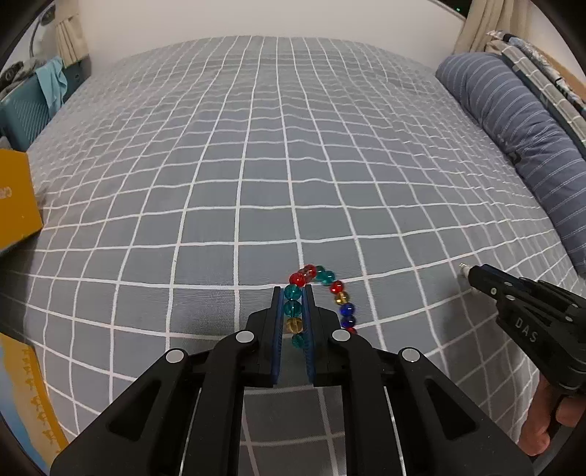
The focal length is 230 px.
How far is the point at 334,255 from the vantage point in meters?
0.176

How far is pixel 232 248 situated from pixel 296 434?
0.141 meters

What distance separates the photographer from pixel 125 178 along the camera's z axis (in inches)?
8.26

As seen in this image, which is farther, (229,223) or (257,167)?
(257,167)

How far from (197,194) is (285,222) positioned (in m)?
0.090

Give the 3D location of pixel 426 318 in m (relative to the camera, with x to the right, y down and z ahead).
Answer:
(0.108, 0.062, 0.147)

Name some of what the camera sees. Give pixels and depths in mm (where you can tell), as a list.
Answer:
- cloth (53,83)
- grey checked bedspread (256,164): 231 mm
- yellow box (17,197)
- blue striped pillow (520,139)

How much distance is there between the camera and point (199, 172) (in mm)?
218

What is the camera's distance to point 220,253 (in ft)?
0.545

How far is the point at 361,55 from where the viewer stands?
1.746 feet

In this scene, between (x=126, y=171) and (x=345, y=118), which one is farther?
(x=345, y=118)

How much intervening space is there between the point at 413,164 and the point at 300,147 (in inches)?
6.47

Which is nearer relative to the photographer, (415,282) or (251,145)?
(415,282)

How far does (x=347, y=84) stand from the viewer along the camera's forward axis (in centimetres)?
43.6

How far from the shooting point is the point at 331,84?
416 millimetres

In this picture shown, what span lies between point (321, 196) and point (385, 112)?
31.2 centimetres

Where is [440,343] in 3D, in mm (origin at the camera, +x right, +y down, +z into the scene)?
(117, 81, 134)

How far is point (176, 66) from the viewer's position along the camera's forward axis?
0.438 metres
